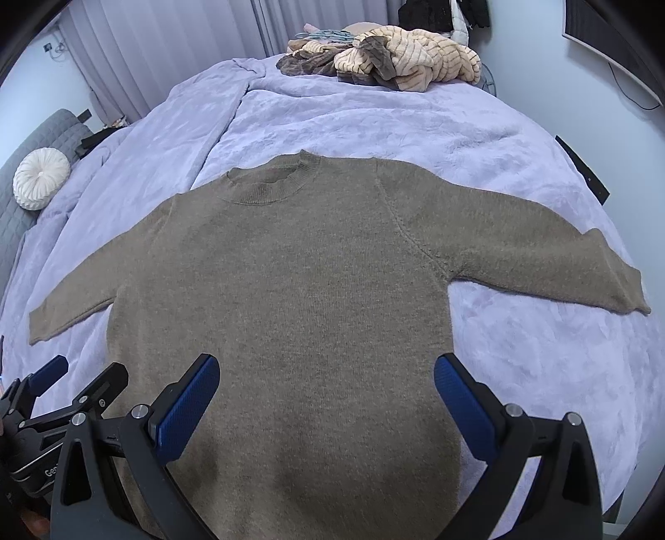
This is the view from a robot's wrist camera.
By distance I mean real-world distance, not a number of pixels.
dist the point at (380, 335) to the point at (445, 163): 26.0 cm
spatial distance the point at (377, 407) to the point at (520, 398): 12.8 cm
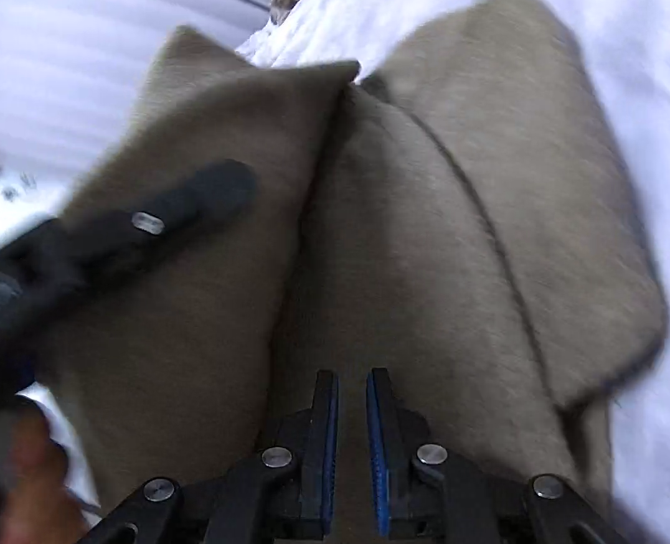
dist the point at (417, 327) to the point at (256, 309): 5.1 cm
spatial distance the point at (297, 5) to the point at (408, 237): 53.0 cm
